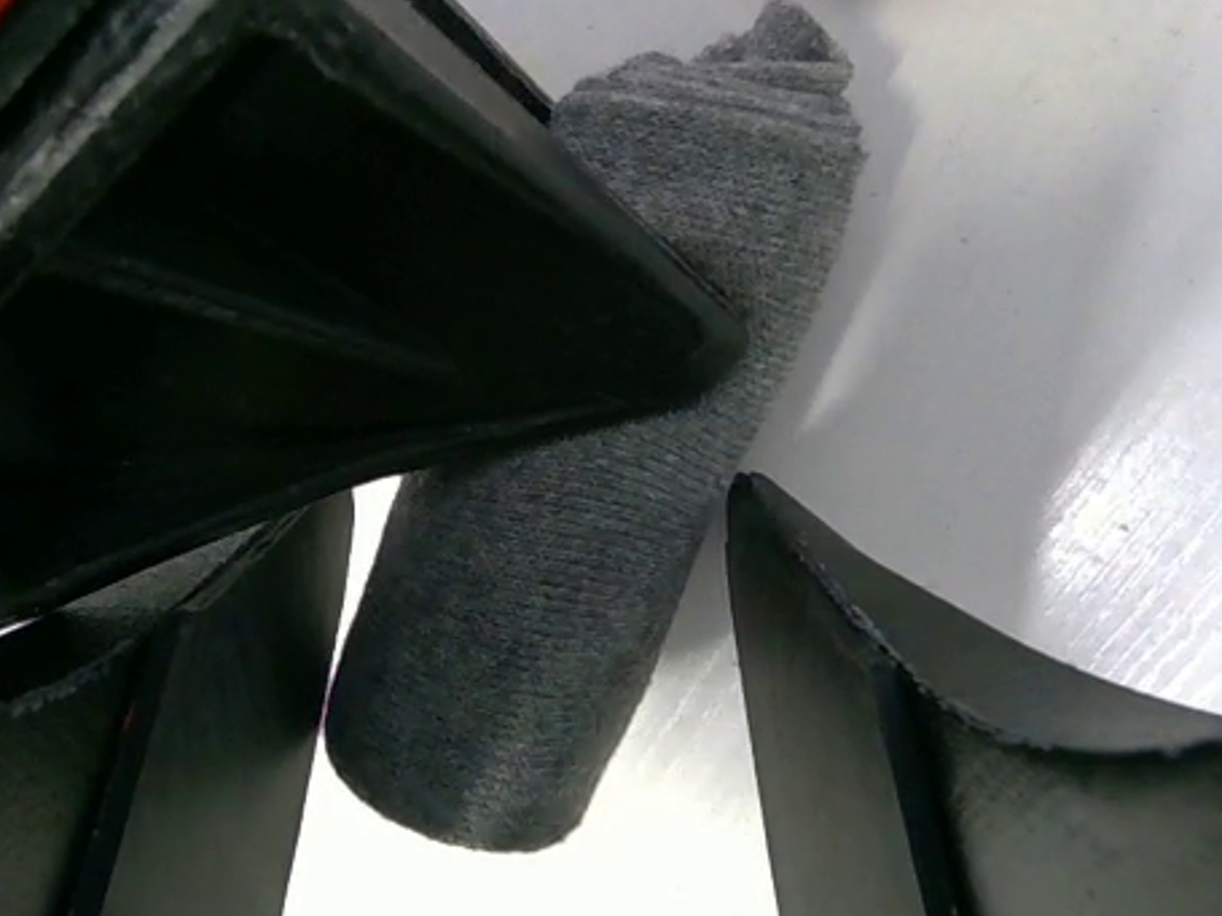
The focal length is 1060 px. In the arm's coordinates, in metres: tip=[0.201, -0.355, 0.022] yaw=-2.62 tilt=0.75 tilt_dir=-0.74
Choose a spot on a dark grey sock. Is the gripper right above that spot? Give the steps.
Dark grey sock: at (525, 581)
Where the gripper would land: (537, 491)
Offset right in the picture ≈ 0.008 m
Offset up in the picture ≈ -0.002 m
Picture right, in the arm's axes = (cos(yaw), sin(yaw)) = (cos(-2.62), sin(-2.62)) = (-0.867, -0.498)
Picture up, in the arm's axes = (-sin(yaw), cos(yaw)) = (0.498, -0.867)
Move = offset right × picture right + offset up × picture up = 0.008 × (-0.867, -0.498) + (-0.002) × (0.498, -0.867) = (-0.008, -0.002) m
New position = tip + move = (0.201, -0.355) + (-0.008, -0.002) = (0.193, -0.357) m
Distance to move = √((-0.008)² + (-0.002)²) = 0.008 m
Lined up (within 0.02 m)? 0.008 < 0.02, so yes
